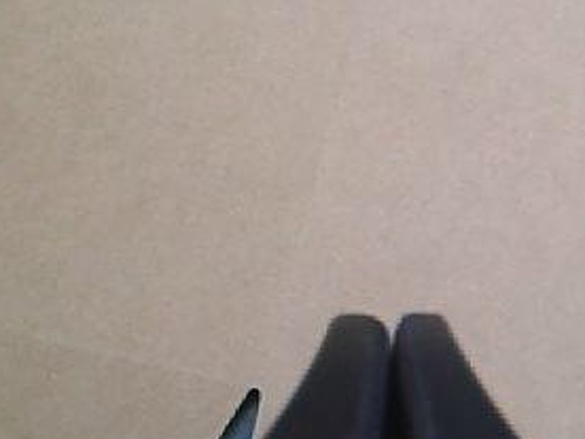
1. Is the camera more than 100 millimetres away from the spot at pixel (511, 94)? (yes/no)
yes
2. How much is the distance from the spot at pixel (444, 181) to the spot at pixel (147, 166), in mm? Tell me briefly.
84 millimetres or so.
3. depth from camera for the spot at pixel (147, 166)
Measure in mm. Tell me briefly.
Somewhere near 300 millimetres.
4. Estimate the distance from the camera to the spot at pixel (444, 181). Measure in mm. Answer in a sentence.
Its depth is about 298 millimetres.
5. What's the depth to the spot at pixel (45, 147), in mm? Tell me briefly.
About 302 millimetres from the camera.
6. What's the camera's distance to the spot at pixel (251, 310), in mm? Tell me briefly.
Maybe 285 millimetres.
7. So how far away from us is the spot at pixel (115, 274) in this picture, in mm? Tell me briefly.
Around 289 millimetres.
